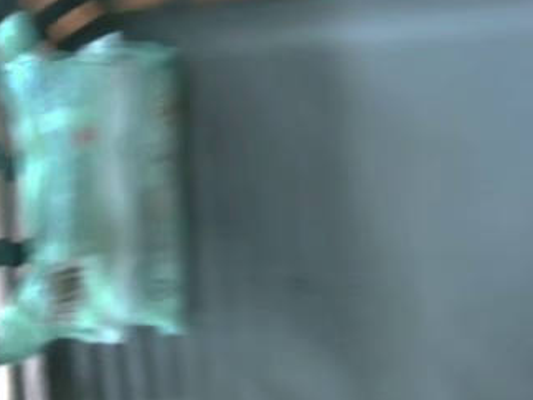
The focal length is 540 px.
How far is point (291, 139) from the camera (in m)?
0.236
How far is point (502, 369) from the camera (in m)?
0.234
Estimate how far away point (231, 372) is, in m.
0.240
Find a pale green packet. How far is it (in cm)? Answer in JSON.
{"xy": [89, 101], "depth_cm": 19.7}
